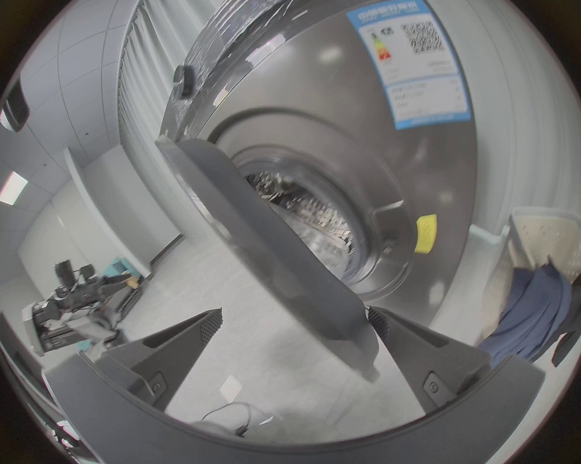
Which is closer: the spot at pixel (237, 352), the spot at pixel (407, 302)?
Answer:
the spot at pixel (407, 302)
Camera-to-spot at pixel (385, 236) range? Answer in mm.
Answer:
190 mm
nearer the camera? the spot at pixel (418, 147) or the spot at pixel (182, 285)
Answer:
the spot at pixel (418, 147)
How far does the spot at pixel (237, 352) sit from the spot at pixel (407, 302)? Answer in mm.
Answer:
748 mm
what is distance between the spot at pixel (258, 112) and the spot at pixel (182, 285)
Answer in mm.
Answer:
1837 mm
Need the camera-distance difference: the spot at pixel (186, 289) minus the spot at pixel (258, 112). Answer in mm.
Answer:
1158 mm
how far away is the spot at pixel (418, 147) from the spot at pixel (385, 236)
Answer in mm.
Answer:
119 mm
